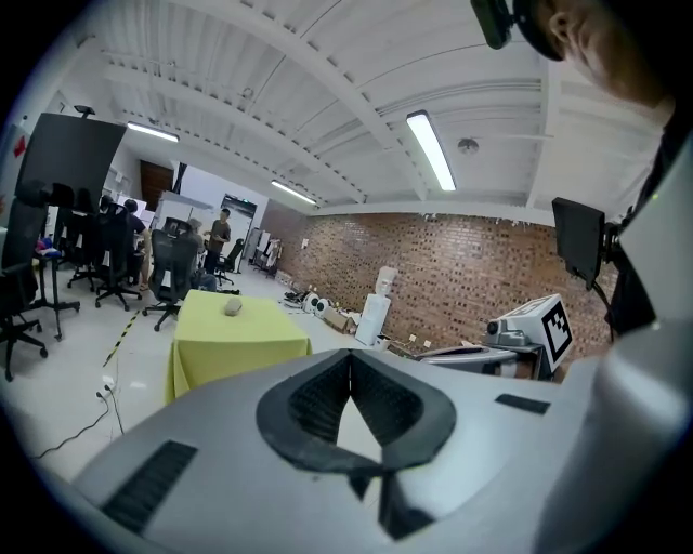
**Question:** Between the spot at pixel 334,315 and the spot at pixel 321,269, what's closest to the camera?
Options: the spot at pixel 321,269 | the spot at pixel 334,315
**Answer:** the spot at pixel 334,315

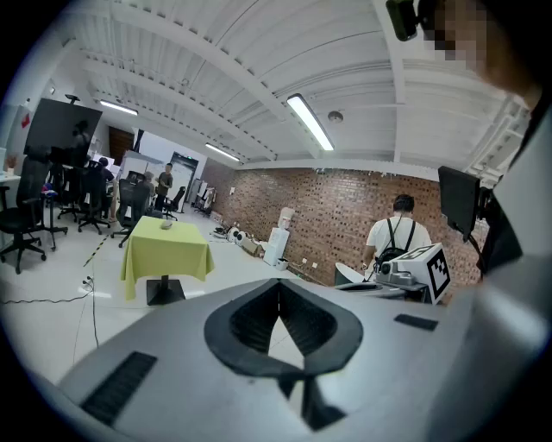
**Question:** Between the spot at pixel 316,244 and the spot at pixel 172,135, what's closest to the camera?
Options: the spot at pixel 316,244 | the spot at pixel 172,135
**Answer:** the spot at pixel 316,244

